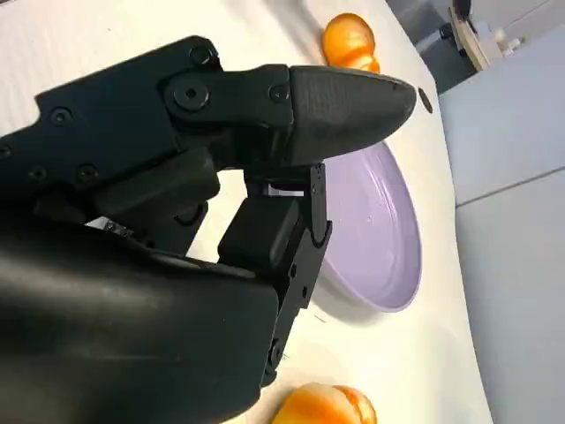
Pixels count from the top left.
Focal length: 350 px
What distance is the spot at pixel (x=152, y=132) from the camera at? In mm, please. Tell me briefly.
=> About 65 mm.
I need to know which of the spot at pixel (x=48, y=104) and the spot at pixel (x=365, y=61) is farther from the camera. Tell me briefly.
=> That would be the spot at pixel (x=365, y=61).
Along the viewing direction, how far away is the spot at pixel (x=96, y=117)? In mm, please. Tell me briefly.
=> The depth is 63 mm.
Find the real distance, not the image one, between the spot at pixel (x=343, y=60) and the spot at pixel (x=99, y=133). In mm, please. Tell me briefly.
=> It's about 383 mm.
